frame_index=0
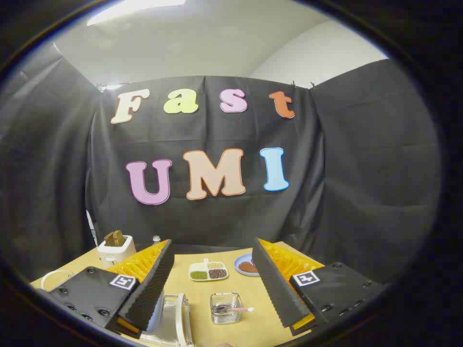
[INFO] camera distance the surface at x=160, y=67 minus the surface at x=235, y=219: 721 millimeters.
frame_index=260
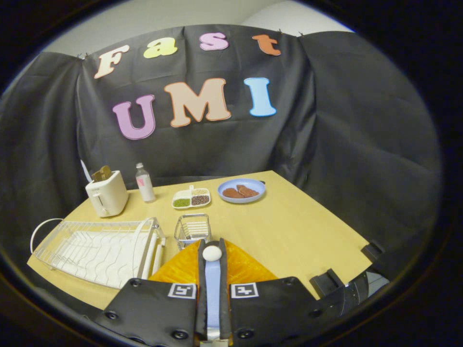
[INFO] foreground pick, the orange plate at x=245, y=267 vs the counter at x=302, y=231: The orange plate.
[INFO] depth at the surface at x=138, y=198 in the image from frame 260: 670 millimeters.
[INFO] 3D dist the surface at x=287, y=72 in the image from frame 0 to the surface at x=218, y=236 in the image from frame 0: 2009 millimeters.
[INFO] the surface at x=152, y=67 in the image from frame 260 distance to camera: 654 millimeters.
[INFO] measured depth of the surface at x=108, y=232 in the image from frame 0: 718 millimeters.
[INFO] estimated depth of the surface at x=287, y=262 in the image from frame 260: 303 millimeters.
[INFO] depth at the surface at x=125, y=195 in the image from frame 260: 612 millimeters.
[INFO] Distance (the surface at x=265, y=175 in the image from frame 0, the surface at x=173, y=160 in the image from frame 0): 567 millimeters.
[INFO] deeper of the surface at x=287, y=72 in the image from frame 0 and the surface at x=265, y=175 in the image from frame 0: The surface at x=287, y=72 in the image from frame 0.
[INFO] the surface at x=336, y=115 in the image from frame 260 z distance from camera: 736 millimeters.
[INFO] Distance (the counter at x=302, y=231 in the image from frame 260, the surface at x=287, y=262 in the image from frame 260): 135 millimeters.
